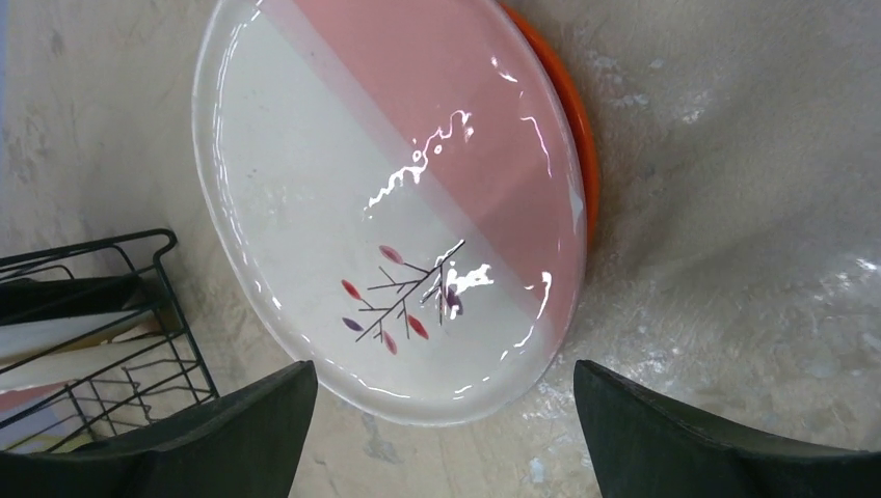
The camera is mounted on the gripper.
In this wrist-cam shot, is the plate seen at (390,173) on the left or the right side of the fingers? Left
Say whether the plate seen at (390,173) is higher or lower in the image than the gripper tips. Higher
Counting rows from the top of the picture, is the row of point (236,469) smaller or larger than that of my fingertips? Larger
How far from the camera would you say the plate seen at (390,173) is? About 18.4 cm
